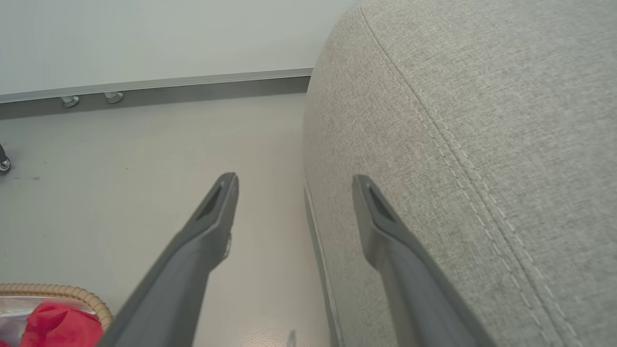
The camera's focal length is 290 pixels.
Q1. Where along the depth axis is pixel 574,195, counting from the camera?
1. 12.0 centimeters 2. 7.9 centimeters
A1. 1.

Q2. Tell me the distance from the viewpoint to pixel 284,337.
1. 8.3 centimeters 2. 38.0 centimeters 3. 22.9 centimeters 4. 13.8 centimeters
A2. 2.

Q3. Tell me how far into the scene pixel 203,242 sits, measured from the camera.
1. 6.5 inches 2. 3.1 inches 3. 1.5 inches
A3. 2.

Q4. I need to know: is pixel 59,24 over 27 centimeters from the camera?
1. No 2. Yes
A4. 2.

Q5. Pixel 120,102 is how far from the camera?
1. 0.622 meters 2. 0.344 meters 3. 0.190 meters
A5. 1.

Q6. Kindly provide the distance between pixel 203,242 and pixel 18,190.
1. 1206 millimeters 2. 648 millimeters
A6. 2.

